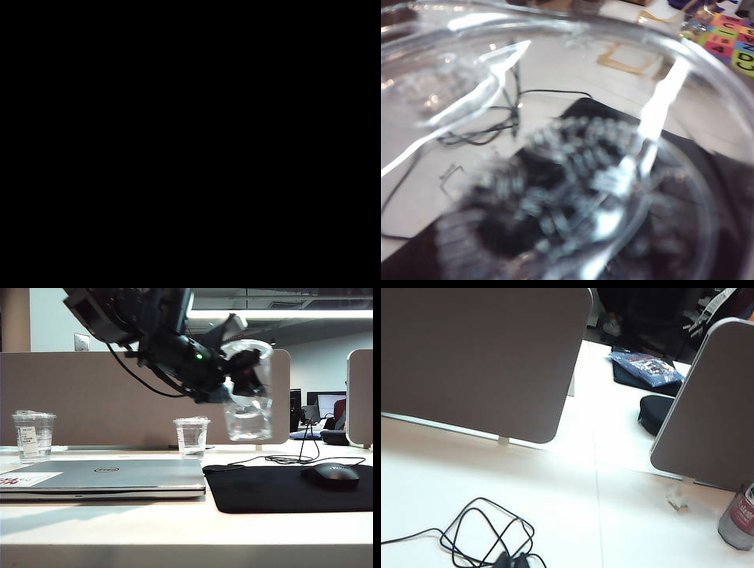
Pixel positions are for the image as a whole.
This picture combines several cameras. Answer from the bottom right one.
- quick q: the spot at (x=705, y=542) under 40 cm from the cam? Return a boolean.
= False
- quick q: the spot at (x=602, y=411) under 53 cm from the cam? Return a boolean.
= False
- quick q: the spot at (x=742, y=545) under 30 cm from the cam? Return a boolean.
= False
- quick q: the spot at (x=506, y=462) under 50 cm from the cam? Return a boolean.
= False
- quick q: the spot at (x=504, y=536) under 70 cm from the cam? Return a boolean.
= True
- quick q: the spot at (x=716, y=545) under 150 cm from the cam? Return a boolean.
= True
